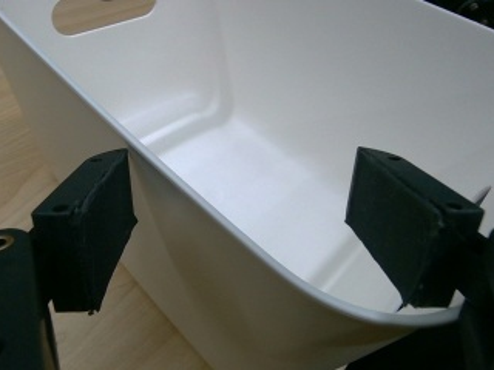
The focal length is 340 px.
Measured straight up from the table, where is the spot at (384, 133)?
Relative to the table, the height of the spot at (384, 133) is 6.7cm.
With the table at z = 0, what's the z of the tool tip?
The tool tip's height over the table is 13.5cm.
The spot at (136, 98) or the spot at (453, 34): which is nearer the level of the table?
The one that's lower is the spot at (136, 98).
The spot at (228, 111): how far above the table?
Measured up from the table, the spot at (228, 111) is at 2.1cm.
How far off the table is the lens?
The lens's height over the table is 21.3cm.
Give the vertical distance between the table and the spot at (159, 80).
The spot at (159, 80) is 4.6cm above the table.
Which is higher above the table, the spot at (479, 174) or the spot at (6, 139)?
The one that's higher is the spot at (479, 174).
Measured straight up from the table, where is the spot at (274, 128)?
Relative to the table, the height of the spot at (274, 128) is 2.5cm.
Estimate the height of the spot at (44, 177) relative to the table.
Measured up from the table, the spot at (44, 177) is at 0.0cm.
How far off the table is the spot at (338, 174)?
The spot at (338, 174) is 2.4cm above the table.
